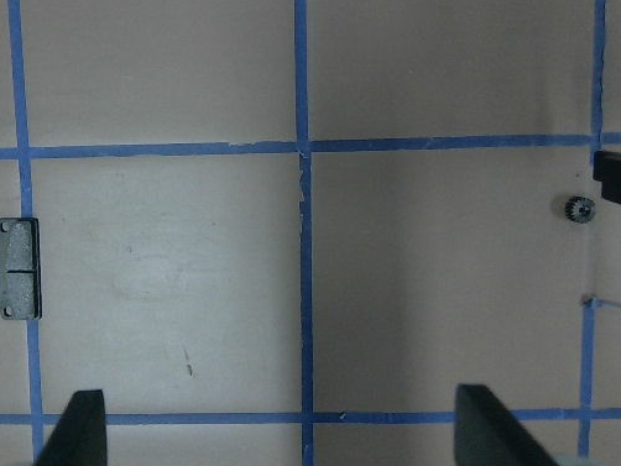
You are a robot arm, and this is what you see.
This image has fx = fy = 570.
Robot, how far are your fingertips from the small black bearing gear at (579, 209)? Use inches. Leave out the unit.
16.8

